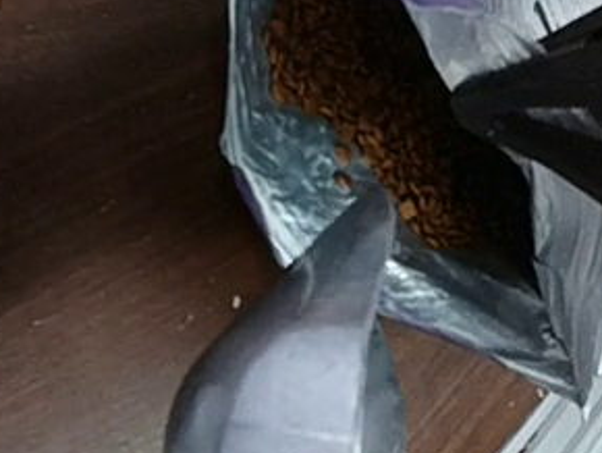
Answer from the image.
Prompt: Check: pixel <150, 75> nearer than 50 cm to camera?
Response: yes

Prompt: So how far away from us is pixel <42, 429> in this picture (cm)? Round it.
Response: roughly 23 cm

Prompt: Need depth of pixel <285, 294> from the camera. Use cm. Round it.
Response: roughly 12 cm

